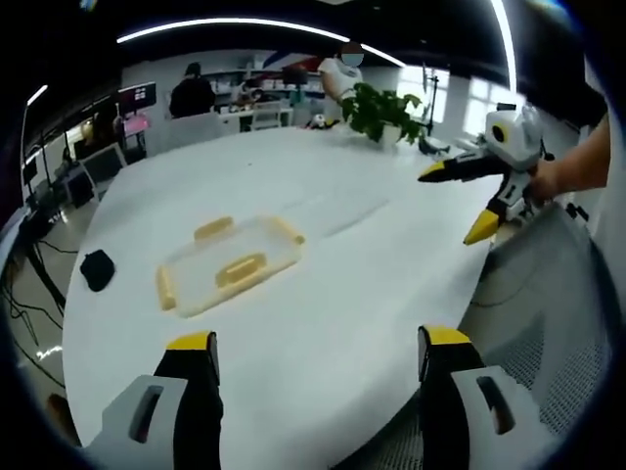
<question>Depth reading at the potted plant seen at x=382, y=113? In cm, please.</question>
<answer>Estimated at 68.8cm.</answer>
<question>What's the depth to the white table seen at x=322, y=303? In cm, please.</question>
<answer>21.3cm, roughly.</answer>
<question>distance from the white table seen at x=322, y=303 to the potted plant seen at x=382, y=113? In cm, please.</question>
<answer>~77.0cm</answer>
<question>is the camera less than 9.9cm away from pixel x=462, y=315
Yes or no?</question>
<answer>No</answer>
<question>the depth at pixel x=350, y=144? In cm, please.</question>
<answer>81.5cm, roughly.</answer>
<question>Okay, pixel x=365, y=72 versus pixel x=241, y=87: which one's closer to the camera?</question>
<answer>I'd say pixel x=241, y=87.</answer>
<question>What's the range from the camera to pixel x=237, y=103? In cm, please.</question>
<answer>Pixel x=237, y=103 sits about 361.6cm away.</answer>
